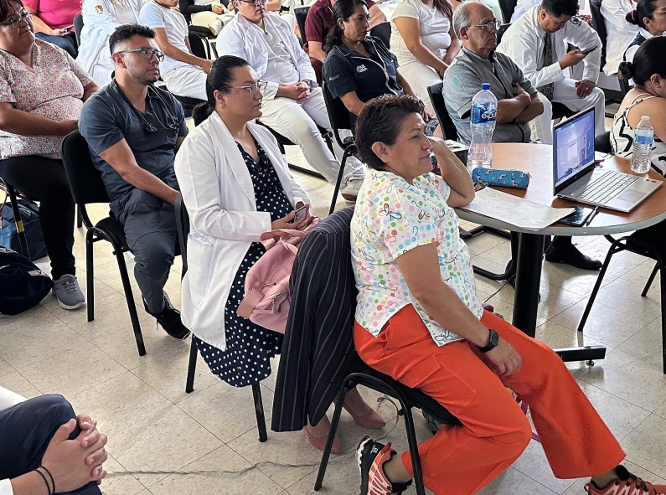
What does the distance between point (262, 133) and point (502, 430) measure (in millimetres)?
1321

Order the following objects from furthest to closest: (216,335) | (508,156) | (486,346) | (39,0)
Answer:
(39,0) > (508,156) > (216,335) > (486,346)

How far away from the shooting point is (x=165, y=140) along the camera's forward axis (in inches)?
119

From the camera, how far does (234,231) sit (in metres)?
2.35

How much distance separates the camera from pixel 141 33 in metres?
2.84

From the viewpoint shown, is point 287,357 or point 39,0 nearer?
point 287,357

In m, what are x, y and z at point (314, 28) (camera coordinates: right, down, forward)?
(-0.12, -1.44, 4.84)

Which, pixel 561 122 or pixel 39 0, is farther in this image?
pixel 39 0

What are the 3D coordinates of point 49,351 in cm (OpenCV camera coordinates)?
(-109, 40, 287)

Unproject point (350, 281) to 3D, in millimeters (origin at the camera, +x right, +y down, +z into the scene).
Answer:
(46, 88, 1970)

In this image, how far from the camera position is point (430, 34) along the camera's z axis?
202 inches

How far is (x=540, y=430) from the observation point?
1980mm

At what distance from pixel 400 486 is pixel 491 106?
1671 mm

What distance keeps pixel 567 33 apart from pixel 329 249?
3086mm

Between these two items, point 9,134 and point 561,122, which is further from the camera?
point 9,134

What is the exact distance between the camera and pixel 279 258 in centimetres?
221

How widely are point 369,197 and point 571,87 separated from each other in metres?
2.79

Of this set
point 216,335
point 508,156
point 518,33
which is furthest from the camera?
point 518,33

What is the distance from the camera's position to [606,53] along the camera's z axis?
5959 mm

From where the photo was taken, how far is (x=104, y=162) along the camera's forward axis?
2865 millimetres

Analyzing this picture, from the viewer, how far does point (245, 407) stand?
2554 mm

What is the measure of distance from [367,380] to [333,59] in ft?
7.65

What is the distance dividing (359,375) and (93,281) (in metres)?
1.65
